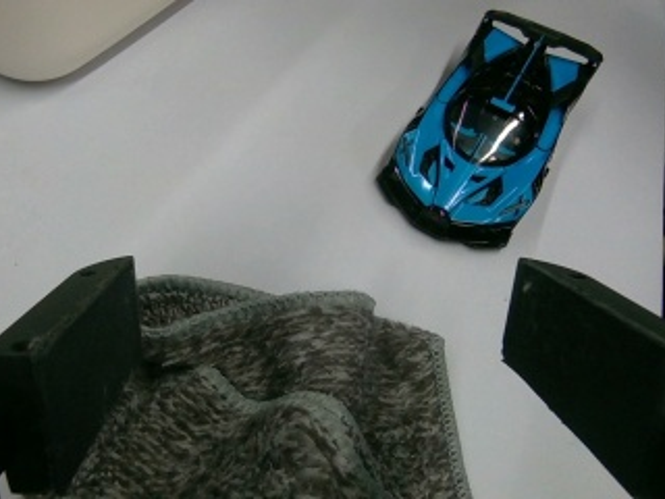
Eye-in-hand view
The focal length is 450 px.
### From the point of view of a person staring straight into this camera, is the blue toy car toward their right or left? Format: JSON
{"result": "left"}

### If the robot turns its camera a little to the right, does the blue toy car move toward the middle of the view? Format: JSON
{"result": "yes"}

